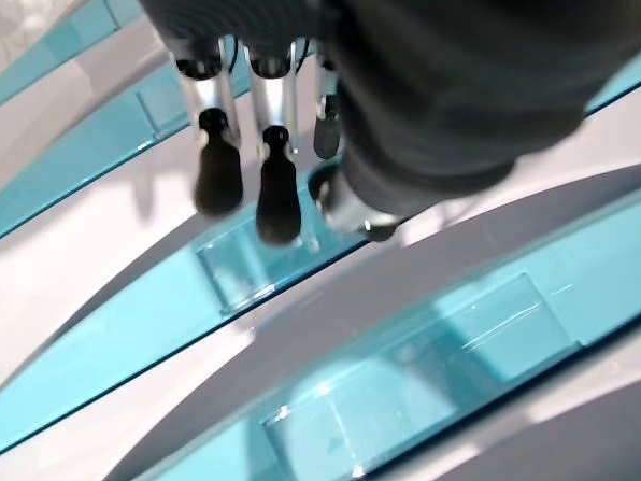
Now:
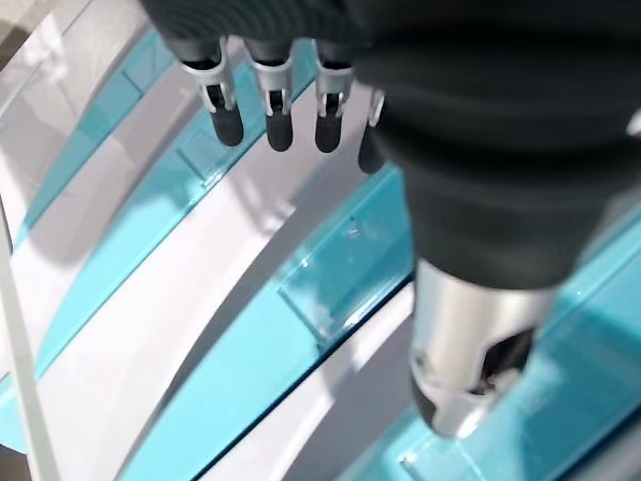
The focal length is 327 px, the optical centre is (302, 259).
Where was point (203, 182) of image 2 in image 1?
[156, 132]
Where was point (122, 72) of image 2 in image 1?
[103, 0]
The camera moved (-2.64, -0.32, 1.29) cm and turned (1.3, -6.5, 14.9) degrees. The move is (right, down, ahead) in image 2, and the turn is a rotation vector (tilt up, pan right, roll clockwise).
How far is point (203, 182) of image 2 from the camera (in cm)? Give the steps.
Match in image 1: (156, 132)
Lens distortion: small
Corrected for the turn = (156, 132) rotated by (-1.3, 6.5, -14.9) degrees = (174, 181)
Parallax in x = 174 - 203 = -29 px
Pixels from centre = 174 - 302 = -128 px
Depth = (focal length × move right - pixels from centre × move ahead) / parallax = (327 × (-2.64) - (-128) × 1.29) / (-29) = (-863.28 - (-165.12)) / (-29) = -698.16 / (-29) = 24.1 cm
